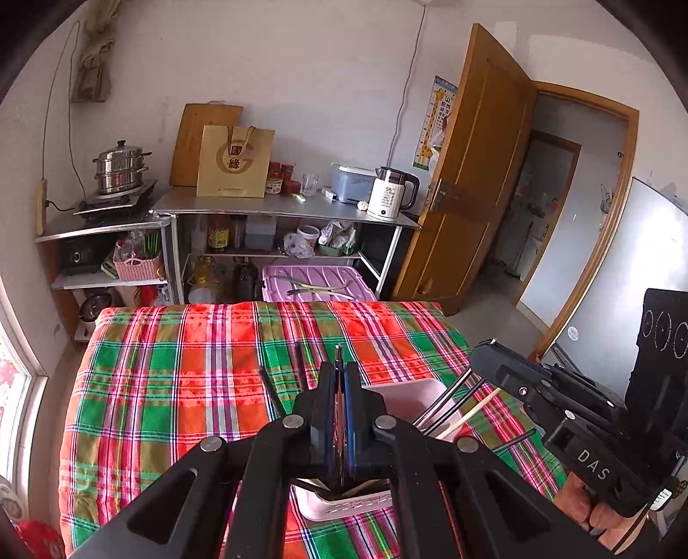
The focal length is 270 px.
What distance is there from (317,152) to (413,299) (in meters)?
1.05

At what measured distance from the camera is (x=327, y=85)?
41.84 inches

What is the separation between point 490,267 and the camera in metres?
3.19

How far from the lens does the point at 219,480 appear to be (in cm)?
5.6

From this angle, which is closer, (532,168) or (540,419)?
(540,419)

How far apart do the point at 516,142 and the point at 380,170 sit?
1057mm

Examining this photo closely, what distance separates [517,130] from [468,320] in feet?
5.13

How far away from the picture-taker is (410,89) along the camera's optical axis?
1181mm

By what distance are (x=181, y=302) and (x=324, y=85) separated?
132.2 centimetres

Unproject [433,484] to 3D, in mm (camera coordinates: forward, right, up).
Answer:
(52, 23, -46)

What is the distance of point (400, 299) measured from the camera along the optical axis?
156.6cm

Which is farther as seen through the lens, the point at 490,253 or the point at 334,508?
the point at 490,253

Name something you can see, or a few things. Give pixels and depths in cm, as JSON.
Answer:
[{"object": "pink holder", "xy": [413, 394], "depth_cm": 25.9}, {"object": "plaid desk", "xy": [181, 379], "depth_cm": 32.7}]

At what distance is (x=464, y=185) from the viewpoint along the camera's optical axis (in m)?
1.23

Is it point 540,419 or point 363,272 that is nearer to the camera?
point 540,419

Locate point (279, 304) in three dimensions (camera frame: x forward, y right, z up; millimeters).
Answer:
(528, -124, -7)

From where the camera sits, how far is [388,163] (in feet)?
4.80

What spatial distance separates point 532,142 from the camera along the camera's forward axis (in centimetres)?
217.6
